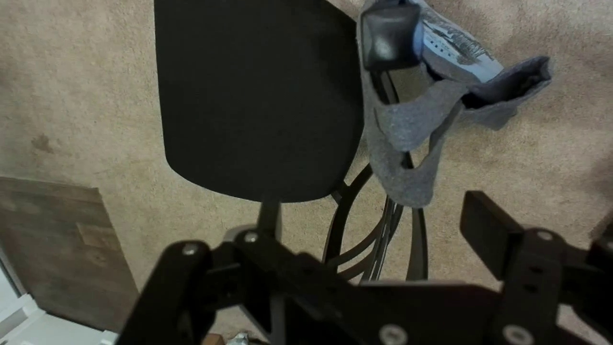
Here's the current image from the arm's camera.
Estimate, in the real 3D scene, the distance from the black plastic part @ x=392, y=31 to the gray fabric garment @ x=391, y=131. 48 mm.
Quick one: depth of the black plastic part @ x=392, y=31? 145 mm.
